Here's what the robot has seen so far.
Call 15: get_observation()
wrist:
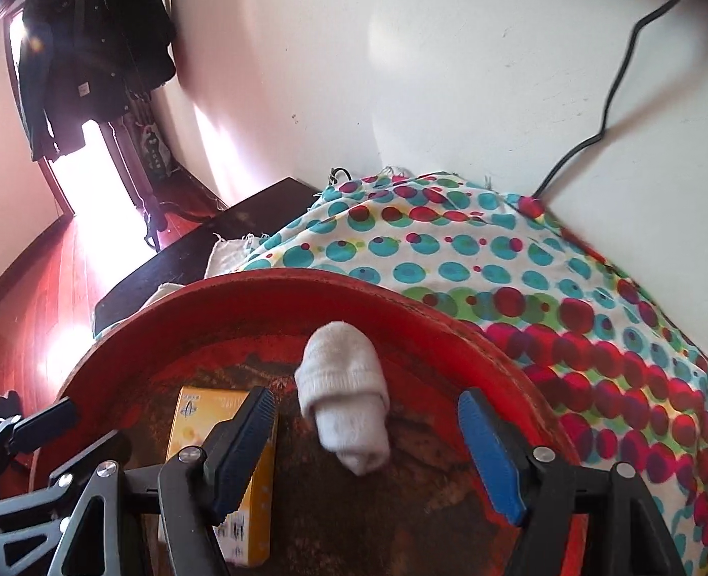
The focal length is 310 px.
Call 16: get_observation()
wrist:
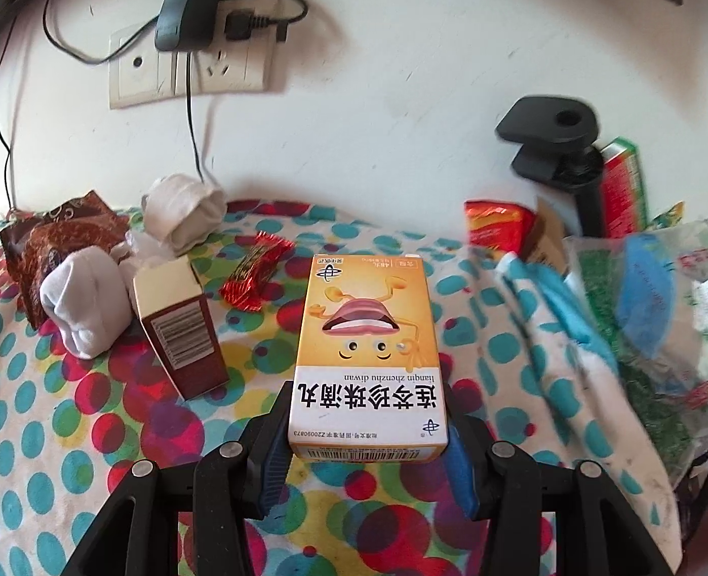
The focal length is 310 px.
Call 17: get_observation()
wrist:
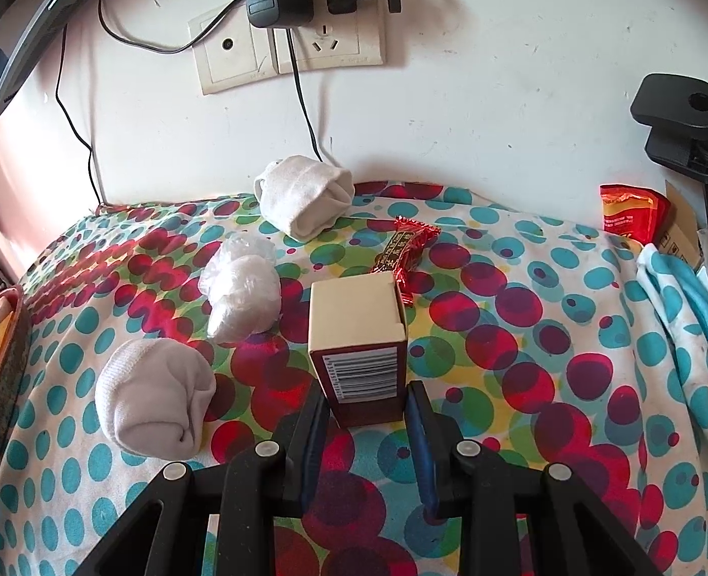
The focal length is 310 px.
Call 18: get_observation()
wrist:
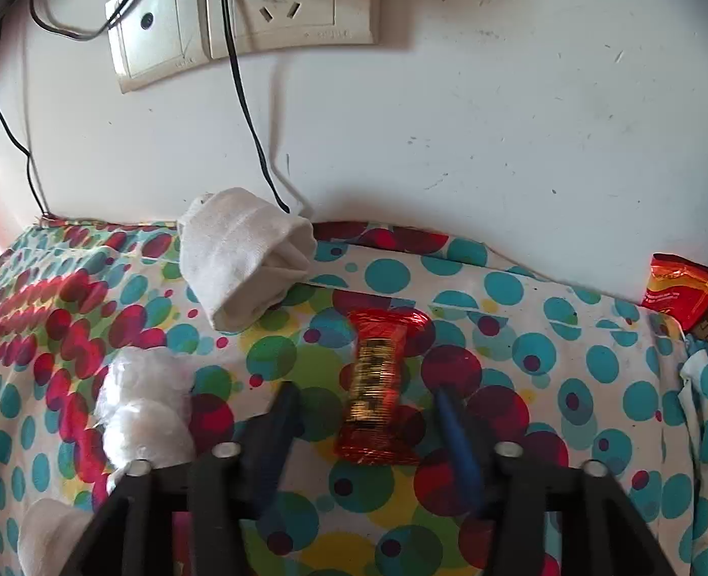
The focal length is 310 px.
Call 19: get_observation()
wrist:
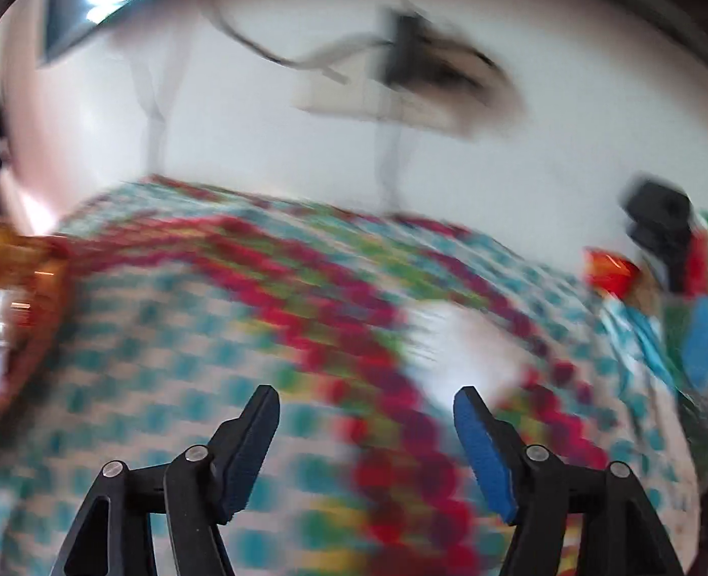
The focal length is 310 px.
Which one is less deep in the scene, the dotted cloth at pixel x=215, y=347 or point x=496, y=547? Point x=496, y=547
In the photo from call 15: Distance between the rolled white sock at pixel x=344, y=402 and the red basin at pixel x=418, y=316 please 6.0 centimetres
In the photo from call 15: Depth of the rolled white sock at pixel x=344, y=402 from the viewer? 13.5 centimetres
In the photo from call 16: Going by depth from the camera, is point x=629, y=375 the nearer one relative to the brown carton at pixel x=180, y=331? No
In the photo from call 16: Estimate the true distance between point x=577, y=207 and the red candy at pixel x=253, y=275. 27.3 centimetres
